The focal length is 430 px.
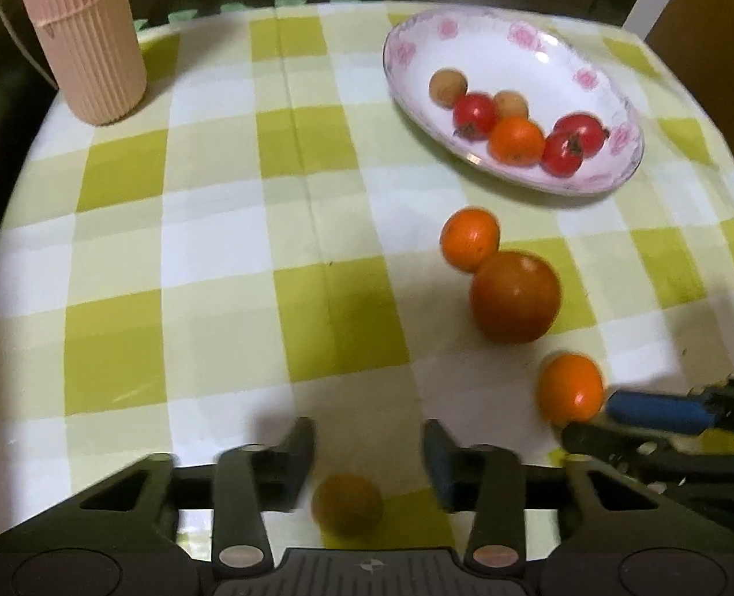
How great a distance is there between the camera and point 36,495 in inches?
5.53

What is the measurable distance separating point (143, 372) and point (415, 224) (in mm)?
154

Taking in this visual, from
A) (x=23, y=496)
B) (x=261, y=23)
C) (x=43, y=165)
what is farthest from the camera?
(x=261, y=23)

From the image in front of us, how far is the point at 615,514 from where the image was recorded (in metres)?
0.062

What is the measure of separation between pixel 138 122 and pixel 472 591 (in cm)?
29.1

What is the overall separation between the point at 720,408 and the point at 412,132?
0.227 meters

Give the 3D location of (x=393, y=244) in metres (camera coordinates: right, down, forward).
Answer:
(0.014, -0.027, 0.219)

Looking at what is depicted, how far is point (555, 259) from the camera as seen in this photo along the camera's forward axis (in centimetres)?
23.0

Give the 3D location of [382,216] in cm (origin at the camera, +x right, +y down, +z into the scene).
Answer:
(0.8, -4.3, 22.6)

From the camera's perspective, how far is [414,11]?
30.9 cm

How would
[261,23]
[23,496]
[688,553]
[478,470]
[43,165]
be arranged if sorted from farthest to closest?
1. [261,23]
2. [43,165]
3. [23,496]
4. [478,470]
5. [688,553]

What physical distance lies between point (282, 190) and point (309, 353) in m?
0.091

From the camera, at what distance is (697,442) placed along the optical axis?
0.629ft

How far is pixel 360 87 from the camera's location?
0.871 feet

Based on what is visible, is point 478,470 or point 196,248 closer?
point 478,470

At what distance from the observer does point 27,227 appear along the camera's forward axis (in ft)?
0.635

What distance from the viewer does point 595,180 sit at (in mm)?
229

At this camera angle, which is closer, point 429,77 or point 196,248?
point 196,248

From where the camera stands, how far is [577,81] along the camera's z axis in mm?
276

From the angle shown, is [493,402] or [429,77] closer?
[493,402]

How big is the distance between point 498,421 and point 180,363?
0.148 m

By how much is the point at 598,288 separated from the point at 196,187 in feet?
0.766

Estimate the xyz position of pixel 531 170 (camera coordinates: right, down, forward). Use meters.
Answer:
(0.099, -0.078, 0.240)
